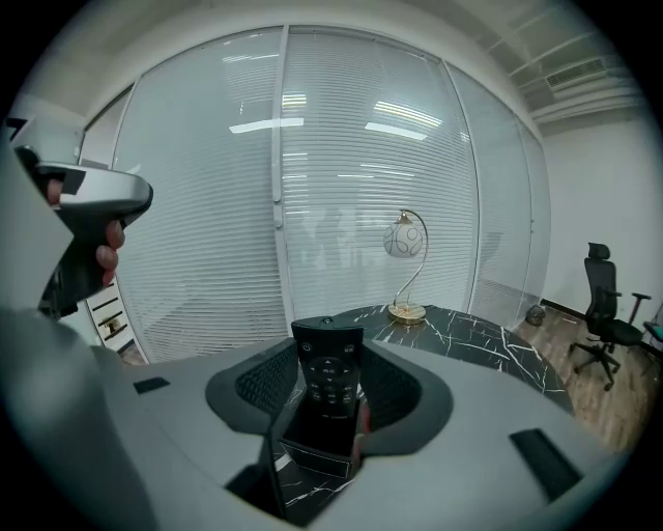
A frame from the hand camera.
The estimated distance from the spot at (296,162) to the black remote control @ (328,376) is 67.0 cm.
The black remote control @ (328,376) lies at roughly 9.9 cm from the camera.
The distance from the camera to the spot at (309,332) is 9.9 cm.
